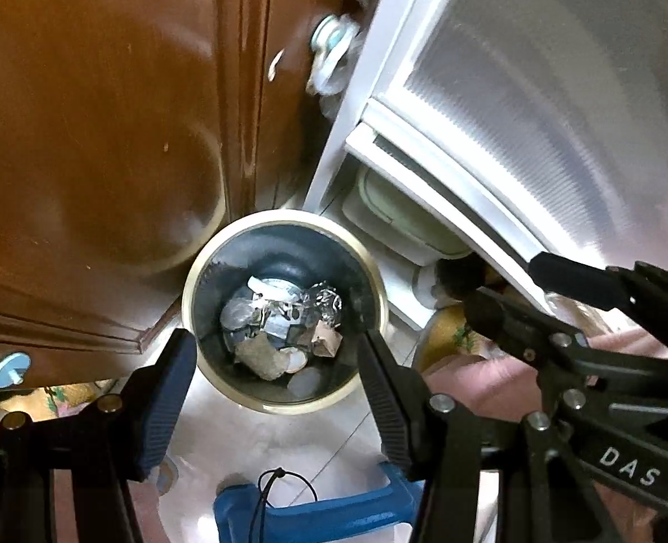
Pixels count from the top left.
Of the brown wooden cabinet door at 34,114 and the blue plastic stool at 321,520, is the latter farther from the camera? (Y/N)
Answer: Y
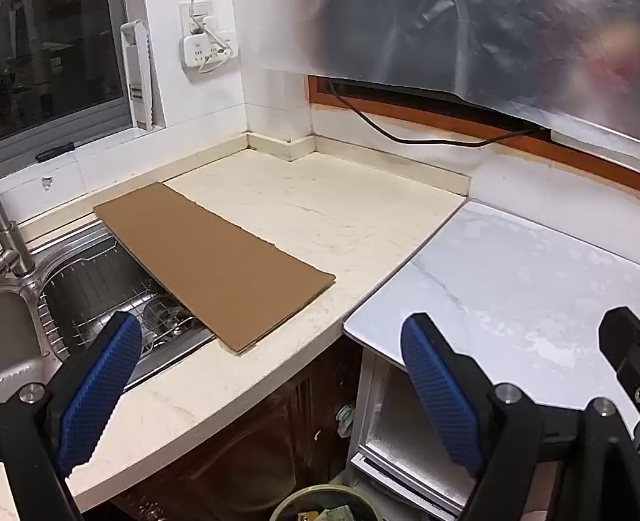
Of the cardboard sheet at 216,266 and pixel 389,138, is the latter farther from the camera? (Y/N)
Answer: Y
